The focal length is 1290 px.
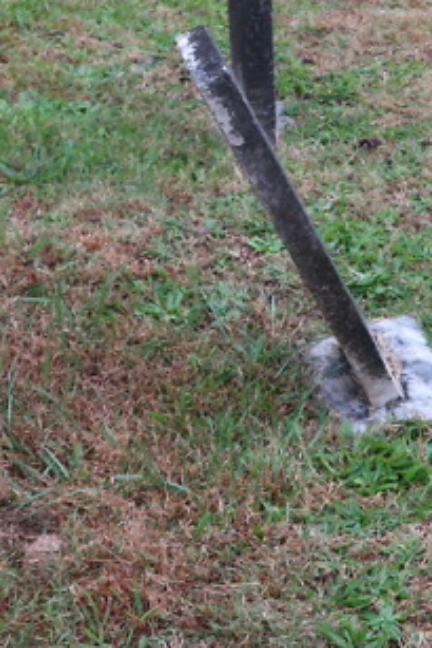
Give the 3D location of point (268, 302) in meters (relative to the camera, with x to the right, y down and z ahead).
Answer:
(0.16, -0.06, 3.88)

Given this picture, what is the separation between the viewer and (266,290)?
3.94 metres

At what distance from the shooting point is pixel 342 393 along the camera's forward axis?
3502 millimetres

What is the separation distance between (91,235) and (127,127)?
802 mm

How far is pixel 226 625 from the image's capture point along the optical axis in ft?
9.33

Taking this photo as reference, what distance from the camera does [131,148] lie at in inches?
183

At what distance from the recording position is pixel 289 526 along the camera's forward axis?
3.09 meters

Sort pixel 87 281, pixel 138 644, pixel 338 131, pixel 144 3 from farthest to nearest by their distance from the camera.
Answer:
pixel 144 3
pixel 338 131
pixel 87 281
pixel 138 644

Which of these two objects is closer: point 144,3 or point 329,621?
point 329,621

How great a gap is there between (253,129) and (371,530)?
1.07 m

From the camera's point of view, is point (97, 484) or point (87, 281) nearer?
point (97, 484)

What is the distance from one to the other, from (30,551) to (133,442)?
43cm

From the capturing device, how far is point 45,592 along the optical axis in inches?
116

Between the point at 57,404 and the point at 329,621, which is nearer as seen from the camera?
the point at 329,621

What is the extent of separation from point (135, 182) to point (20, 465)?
4.75 feet

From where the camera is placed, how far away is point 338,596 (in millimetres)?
2916

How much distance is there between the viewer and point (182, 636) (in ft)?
9.27

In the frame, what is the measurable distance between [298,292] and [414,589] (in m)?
1.24

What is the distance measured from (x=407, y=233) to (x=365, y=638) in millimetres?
1745

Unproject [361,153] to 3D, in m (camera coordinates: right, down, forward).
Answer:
(0.53, -0.63, 4.70)

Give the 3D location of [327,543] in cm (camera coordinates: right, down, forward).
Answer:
(26, 51, 303)

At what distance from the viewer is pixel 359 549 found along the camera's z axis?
302cm

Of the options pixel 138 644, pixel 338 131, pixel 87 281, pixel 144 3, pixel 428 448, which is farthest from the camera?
pixel 144 3
